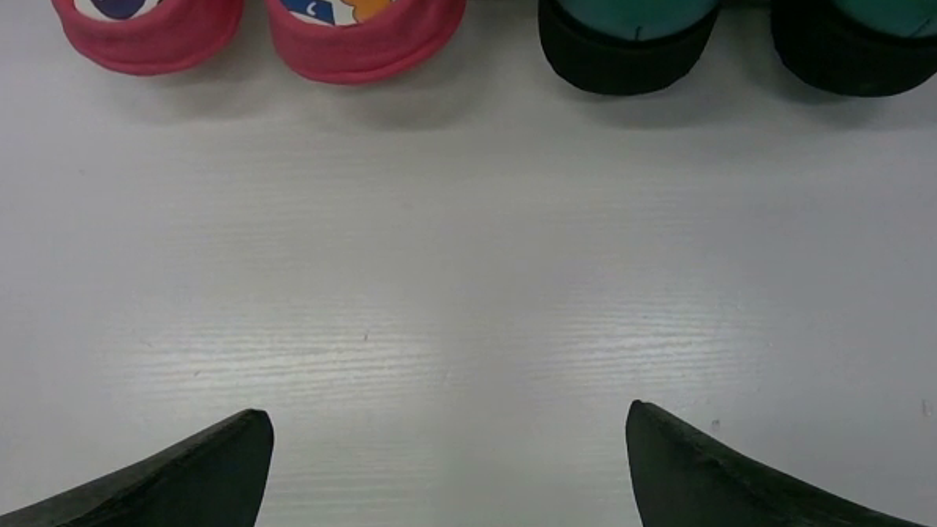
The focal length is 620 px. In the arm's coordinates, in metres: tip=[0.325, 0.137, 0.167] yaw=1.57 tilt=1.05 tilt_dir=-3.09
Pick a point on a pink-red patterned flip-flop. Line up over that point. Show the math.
Pink-red patterned flip-flop: pixel (351, 19)
Going straight down, the gripper lands at: (488, 432)
Gap right in the image ≈ -0.044 m
Gap up in the image ≈ 0.157 m
Image right, in the arm's axes = (cos(yaw), sin(yaw)) = (cos(1.57), sin(1.57)) = (0.001, 1.000)
Image up, in the arm's axes = (-sin(yaw), cos(yaw)) = (-1.000, 0.001)
Move = gap right × image right + gap up × image up = -0.044 × (0.001, 1.000) + 0.157 × (-1.000, 0.001) = (-0.157, -0.044) m
Target = tip + move = (0.325, 0.137) + (-0.157, -0.044) = (0.168, 0.093) m
Distance to move = √((-0.157)² + (-0.044)²) = 0.163 m
Already lined up (within 0.02 m)? 0.163 ≥ 0.02, so no
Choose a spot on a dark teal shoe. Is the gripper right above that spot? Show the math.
Dark teal shoe: pixel (624, 21)
Going straight down, the gripper lands at: (488, 432)
Gap right in the image ≈ 0.058 m
Gap up in the image ≈ 0.142 m
Image right, in the arm's axes = (cos(yaw), sin(yaw)) = (cos(1.57), sin(1.57)) = (0.001, 1.000)
Image up, in the arm's axes = (-sin(yaw), cos(yaw)) = (-1.000, 0.001)
Move = gap right × image right + gap up × image up = 0.058 × (0.001, 1.000) + 0.142 × (-1.000, 0.001) = (-0.142, 0.058) m
Target = tip + move = (0.325, 0.137) + (-0.142, 0.058) = (0.183, 0.195) m
Distance to move = √((-0.142)² + 0.058²) = 0.153 m
Lined up (within 0.02 m)? 0.153 ≥ 0.02, so no
